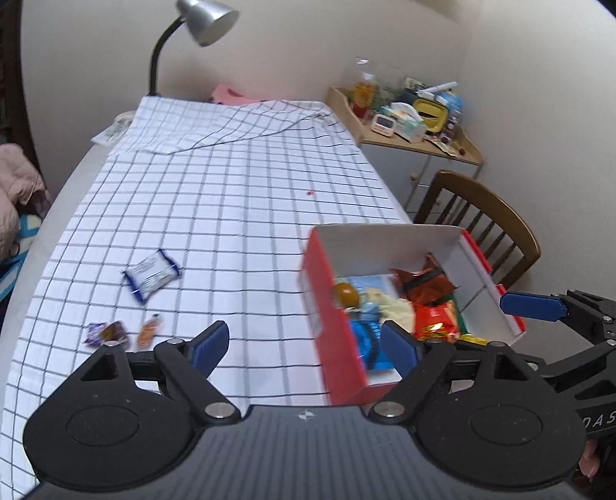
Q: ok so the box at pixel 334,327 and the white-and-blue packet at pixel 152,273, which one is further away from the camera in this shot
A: The white-and-blue packet.
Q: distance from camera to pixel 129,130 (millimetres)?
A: 660 mm.
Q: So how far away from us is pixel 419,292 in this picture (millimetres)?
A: 425 mm.
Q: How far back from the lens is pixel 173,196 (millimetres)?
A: 518 mm.
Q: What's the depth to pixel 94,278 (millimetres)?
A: 358 mm.
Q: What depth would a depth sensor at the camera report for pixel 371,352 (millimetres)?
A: 332 mm.
